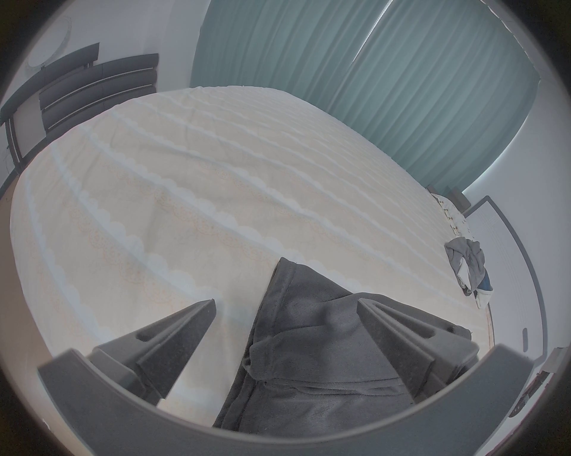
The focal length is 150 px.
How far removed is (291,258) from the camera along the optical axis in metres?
0.17

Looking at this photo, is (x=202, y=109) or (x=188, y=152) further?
(x=202, y=109)

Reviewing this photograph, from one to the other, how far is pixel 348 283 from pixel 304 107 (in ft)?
3.12

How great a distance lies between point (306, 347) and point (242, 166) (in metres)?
0.24

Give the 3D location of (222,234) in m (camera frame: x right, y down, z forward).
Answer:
(-0.063, 0.007, 0.150)

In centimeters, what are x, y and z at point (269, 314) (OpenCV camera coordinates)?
(-1.2, 6.9, 11.3)

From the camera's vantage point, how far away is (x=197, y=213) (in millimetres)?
150

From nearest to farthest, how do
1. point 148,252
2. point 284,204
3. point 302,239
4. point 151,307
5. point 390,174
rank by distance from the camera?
1. point 151,307
2. point 148,252
3. point 302,239
4. point 284,204
5. point 390,174

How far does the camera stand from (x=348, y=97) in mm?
1025

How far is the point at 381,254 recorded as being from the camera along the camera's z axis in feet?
0.78

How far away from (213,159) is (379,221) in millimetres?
331

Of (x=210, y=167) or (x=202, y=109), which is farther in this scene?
(x=202, y=109)

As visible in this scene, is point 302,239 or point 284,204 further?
point 284,204

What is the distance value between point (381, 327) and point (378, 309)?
11 mm

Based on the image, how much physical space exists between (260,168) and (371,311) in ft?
0.76

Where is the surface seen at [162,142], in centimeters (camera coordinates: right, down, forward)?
(-19.1, -13.5, 18.4)

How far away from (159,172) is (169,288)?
14.4 cm

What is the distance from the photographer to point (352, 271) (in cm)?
19.2

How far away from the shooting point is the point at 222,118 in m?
0.29

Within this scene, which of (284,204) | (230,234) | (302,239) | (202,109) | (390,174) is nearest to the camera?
(230,234)

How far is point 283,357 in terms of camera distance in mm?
92

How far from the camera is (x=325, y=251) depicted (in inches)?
7.64

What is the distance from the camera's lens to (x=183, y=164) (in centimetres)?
17.8
